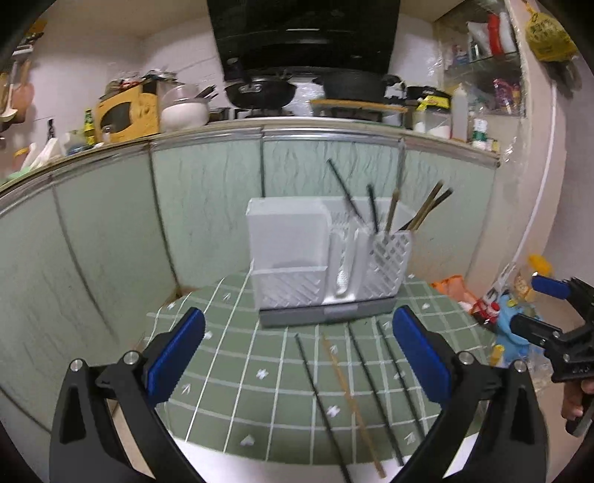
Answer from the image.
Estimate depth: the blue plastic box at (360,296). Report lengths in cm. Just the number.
blue plastic box not visible
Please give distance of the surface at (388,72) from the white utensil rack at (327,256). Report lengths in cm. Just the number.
124.9
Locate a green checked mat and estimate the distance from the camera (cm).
(238,372), 27.2 cm
